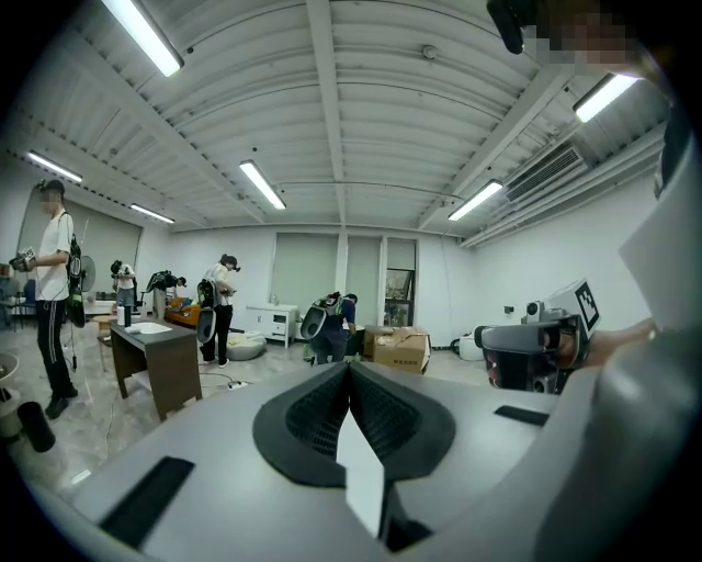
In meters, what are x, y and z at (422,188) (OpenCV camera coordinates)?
(1.220, -1.494, 2.284)

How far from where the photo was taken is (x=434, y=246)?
3.643 meters

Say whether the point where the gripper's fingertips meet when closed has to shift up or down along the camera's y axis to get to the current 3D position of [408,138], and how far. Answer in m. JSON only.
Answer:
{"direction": "up", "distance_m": 1.646}

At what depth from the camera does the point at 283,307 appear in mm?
3268

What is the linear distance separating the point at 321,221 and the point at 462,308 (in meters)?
3.832

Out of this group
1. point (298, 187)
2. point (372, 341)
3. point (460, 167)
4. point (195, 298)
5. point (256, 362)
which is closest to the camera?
point (460, 167)

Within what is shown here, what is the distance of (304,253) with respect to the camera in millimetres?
3769

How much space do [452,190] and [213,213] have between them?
487.4 cm

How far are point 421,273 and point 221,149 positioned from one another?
13.935ft

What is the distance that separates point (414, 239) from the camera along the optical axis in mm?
3748

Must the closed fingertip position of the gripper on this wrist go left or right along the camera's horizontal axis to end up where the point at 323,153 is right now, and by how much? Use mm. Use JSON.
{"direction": "left", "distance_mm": 298}

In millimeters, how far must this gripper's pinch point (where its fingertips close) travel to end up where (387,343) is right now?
2530

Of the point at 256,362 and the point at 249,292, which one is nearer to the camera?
the point at 256,362

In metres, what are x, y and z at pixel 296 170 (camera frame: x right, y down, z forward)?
(-0.720, -1.628, 2.094)

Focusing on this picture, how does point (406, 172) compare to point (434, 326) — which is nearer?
point (406, 172)

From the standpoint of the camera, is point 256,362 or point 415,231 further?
point 415,231

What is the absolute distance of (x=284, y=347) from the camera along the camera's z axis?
9.926 feet

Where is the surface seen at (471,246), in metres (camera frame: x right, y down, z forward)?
(3.189, -0.910, 3.584)

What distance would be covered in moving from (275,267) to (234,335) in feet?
5.811

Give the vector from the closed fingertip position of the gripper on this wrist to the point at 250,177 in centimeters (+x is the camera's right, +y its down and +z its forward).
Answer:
(-121.3, -137.9, 160.2)

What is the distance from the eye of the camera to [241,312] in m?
3.485

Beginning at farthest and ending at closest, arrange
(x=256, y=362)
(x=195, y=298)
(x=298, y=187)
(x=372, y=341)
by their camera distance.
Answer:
(x=195, y=298), (x=372, y=341), (x=298, y=187), (x=256, y=362)

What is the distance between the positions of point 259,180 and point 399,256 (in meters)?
3.221

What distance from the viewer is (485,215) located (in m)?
2.590

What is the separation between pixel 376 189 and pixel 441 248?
2249 millimetres

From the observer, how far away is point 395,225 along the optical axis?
11.372 ft

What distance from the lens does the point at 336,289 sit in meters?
3.682
